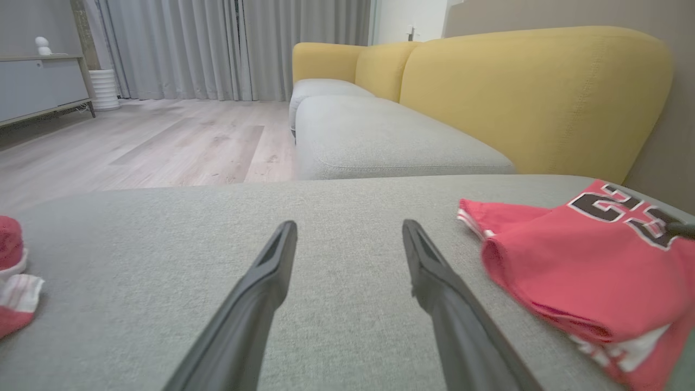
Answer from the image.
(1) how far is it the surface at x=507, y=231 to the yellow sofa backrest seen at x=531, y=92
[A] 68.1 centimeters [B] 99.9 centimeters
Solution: [A] 68.1 centimeters
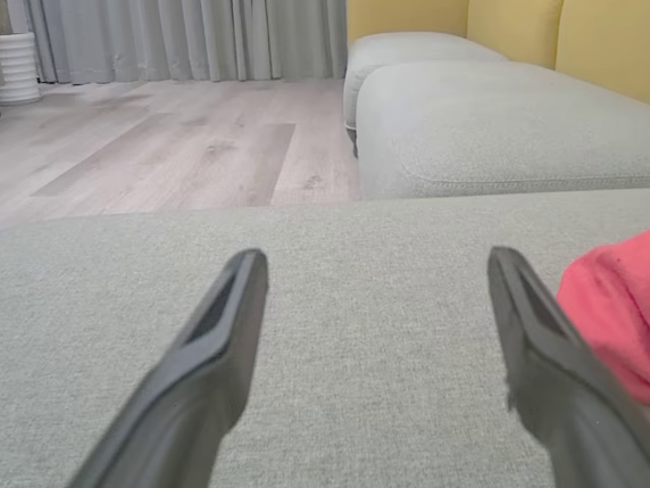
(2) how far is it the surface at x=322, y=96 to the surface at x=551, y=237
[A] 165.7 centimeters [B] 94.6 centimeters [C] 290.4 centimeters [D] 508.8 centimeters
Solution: [C] 290.4 centimeters
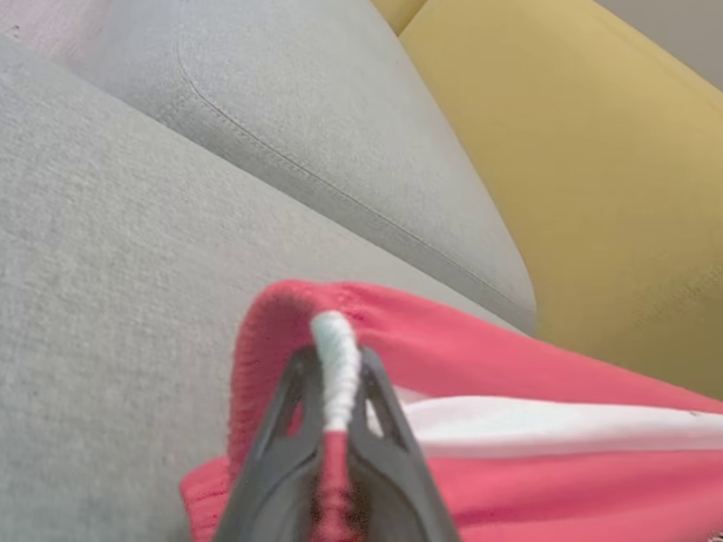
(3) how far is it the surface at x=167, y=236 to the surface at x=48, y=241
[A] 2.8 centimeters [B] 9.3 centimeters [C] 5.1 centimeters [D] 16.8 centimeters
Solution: [C] 5.1 centimeters
